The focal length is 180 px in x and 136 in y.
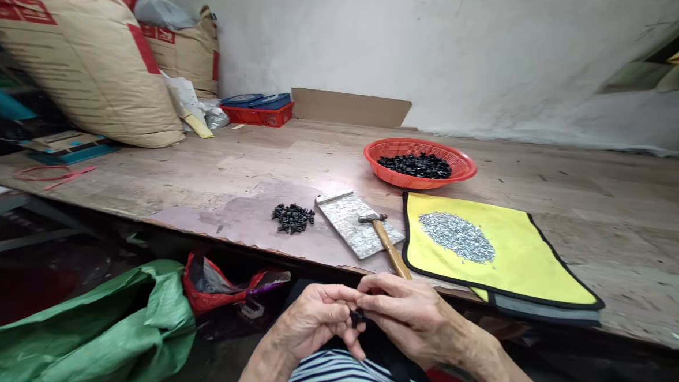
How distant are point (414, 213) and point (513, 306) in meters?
0.241

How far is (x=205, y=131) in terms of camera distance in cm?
76.0

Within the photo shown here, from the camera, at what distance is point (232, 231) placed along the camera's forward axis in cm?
38.3

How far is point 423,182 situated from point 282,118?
0.811m

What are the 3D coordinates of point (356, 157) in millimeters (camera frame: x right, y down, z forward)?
(64, -171, 697)

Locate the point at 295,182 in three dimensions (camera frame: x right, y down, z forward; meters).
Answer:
(-0.134, -0.034, 0.541)

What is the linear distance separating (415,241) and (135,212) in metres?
0.667

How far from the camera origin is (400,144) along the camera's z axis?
0.657 m

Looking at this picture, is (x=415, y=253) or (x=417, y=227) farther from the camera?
(x=417, y=227)

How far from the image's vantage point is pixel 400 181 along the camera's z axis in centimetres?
49.2

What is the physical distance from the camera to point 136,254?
3.188 feet

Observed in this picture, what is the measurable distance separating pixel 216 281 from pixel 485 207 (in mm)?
789

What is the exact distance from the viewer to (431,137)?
90.4 centimetres

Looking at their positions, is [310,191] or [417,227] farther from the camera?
[310,191]

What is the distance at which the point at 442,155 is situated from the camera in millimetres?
623

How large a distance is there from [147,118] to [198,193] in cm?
47.2

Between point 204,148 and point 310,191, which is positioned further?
point 204,148

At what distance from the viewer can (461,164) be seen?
22.30 inches

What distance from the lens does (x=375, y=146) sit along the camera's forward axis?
614 millimetres

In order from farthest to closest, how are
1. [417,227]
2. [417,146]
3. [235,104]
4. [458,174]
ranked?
[235,104]
[417,146]
[458,174]
[417,227]

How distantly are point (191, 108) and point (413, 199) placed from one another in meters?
1.020

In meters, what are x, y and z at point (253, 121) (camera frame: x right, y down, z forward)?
(-0.446, -0.478, 0.904)

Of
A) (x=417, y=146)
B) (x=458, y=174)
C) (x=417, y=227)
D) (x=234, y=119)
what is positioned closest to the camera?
(x=417, y=227)
